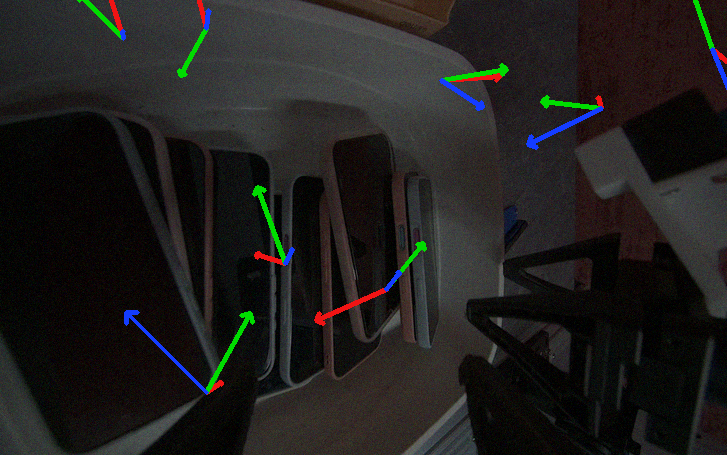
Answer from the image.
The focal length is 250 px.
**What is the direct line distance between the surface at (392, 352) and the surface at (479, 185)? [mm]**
183mm

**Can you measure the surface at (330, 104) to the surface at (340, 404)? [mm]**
248mm

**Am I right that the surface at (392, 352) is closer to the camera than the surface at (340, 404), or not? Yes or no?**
No

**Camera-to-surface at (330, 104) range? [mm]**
220mm

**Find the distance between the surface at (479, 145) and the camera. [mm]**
237mm

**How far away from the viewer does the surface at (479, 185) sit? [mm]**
248mm

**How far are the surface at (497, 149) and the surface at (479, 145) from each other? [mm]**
15mm

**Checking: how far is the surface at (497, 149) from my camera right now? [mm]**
230mm

